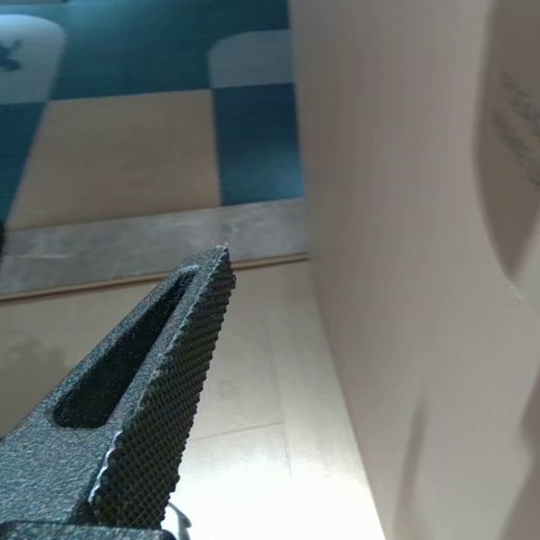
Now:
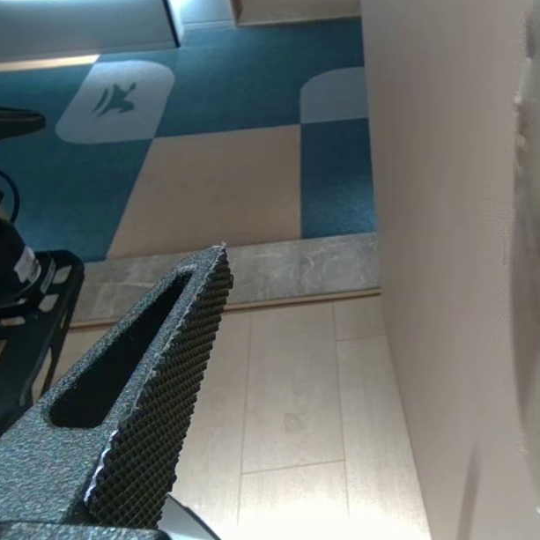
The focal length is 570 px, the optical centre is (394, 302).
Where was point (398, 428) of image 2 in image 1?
[333, 389]
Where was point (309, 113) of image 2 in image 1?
[220, 77]
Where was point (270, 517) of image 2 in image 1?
[209, 483]
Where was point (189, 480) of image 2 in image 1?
hidden
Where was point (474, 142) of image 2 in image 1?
[439, 86]
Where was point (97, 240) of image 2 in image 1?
out of view
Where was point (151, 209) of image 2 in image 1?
[52, 177]
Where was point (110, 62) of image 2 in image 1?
out of view
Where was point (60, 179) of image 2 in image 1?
out of view
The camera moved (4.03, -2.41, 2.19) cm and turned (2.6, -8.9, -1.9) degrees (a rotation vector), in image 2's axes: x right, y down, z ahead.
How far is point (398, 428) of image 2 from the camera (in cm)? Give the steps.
In image 1: (333, 389)
Lens distortion: small
With the camera's turn undone = (333, 389) rotated by (-2.6, 8.9, 1.9) degrees = (418, 415)
Disparity in x = 418 − 398 = 20 px
Pixels from centre = 418 − 394 = 24 px
Depth = (focal length × move right − pixels from centre × move ahead) ÷ disparity = (570 × 4.03 − 24 × 2.19) ÷ 20 = (2297.1 − 52.56) ÷ 20 = 2244.54 ÷ 20 = 112.2 cm
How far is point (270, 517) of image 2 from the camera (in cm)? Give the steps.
In image 1: (209, 483)
Lens distortion: small
With the camera's turn undone = (209, 483) rotated by (-2.6, 8.9, 1.9) degrees = (295, 500)
Disparity in x = 295 − 270 = 25 px
Pixels from centre = 295 − 394 = -99 px
Depth = (focal length × move right − pixels from centre × move ahead) ÷ disparity = (570 × 4.03 − (-99) × 2.19) ÷ 25 = (2297.1 − (-216.81)) ÷ 25 = 2513.91 ÷ 25 = 100.6 cm
